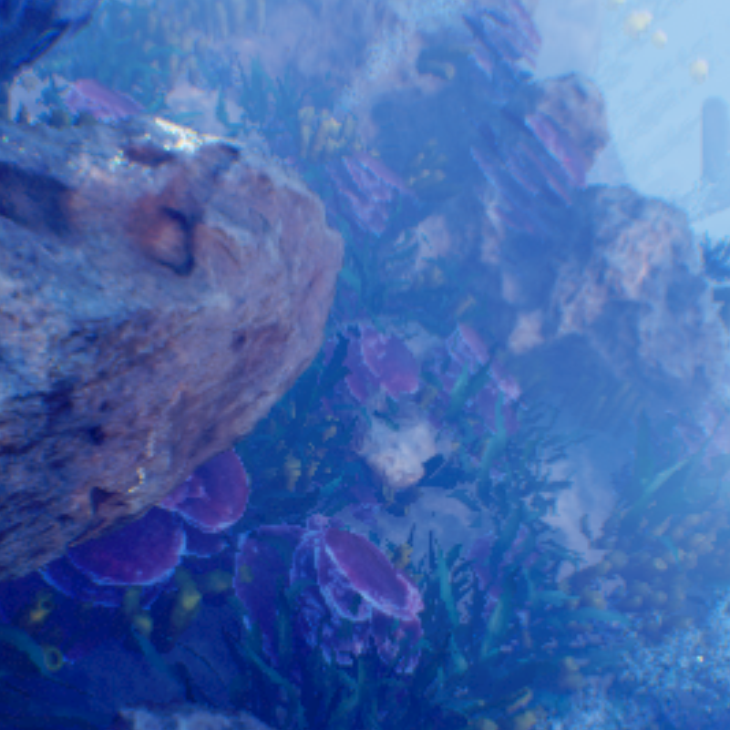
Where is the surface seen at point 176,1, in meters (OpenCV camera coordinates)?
(-2.33, -4.36, 11.66)

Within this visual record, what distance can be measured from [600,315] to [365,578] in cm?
518

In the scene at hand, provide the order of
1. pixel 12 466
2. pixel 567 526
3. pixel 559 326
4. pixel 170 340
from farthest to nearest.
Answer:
1. pixel 559 326
2. pixel 567 526
3. pixel 170 340
4. pixel 12 466

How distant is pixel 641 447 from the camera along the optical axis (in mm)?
9269

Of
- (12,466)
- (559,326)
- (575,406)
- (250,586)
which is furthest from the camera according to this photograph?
(575,406)

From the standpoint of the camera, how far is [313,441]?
300 inches

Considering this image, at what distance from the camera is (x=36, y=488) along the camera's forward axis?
4328 millimetres

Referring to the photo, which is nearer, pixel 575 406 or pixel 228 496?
pixel 228 496

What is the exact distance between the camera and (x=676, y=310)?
10.1m

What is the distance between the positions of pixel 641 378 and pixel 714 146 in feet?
52.0

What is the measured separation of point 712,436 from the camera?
9.74 metres

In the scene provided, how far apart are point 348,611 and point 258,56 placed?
7737 millimetres

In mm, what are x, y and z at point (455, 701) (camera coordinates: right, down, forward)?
(700, 2615, 6435)

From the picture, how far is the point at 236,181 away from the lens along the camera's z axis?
18.8 ft

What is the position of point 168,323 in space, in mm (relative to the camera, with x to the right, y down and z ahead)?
(-1096, -192, 4960)

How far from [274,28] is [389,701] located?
8.64 meters

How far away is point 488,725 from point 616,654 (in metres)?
2.72

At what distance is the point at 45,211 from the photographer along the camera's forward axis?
4.80m

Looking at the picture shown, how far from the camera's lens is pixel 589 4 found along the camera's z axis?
21.1 m

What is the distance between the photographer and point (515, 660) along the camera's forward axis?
7397 millimetres

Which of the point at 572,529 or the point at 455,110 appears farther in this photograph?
the point at 455,110

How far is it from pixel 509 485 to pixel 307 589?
10.7 feet

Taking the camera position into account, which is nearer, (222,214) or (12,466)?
(12,466)
